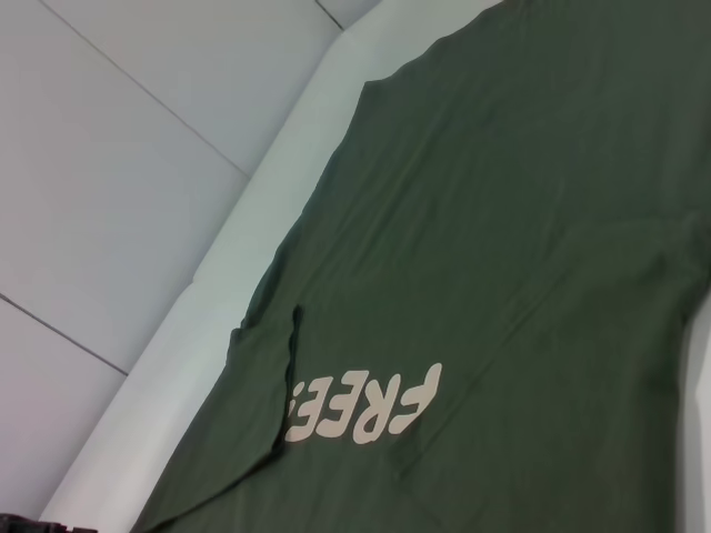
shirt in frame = yes
